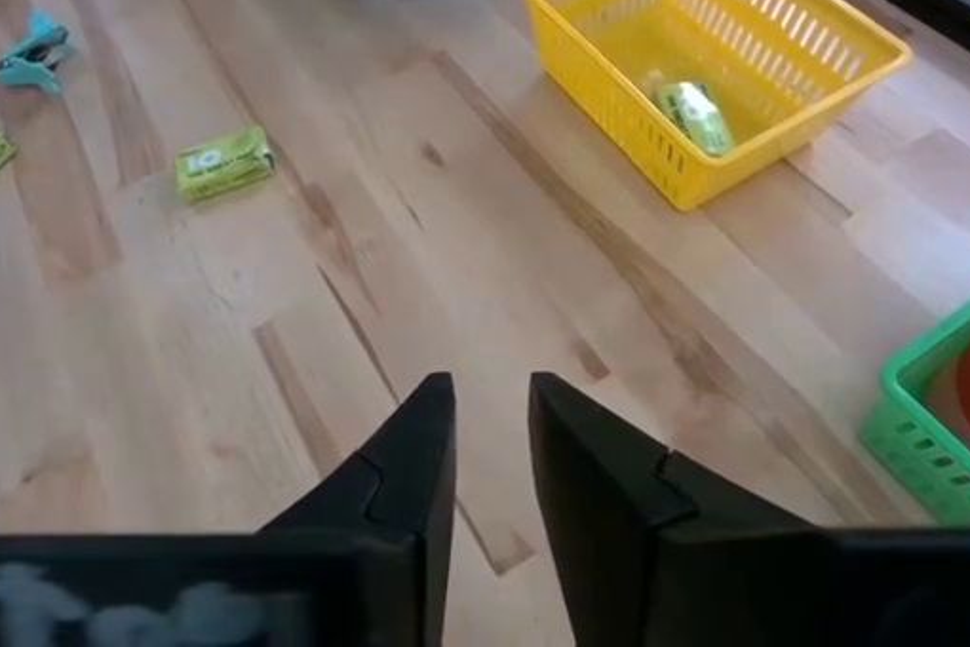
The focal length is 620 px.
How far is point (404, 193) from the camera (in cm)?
33.0
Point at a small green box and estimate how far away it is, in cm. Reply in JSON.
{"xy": [223, 164], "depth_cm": 33.6}
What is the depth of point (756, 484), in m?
0.24
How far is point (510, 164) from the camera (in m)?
0.33
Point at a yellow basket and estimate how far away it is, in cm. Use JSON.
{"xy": [725, 25], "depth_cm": 33.7}
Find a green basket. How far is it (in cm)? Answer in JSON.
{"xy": [936, 467], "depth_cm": 20.9}
